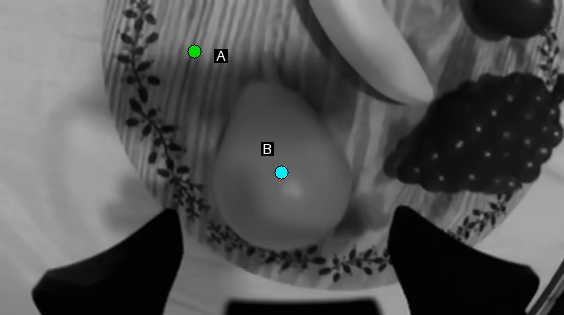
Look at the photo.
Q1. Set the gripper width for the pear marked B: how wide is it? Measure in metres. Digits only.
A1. 0.066

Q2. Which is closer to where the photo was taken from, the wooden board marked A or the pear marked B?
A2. pear

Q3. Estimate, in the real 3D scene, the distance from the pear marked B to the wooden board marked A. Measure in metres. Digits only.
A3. 0.088

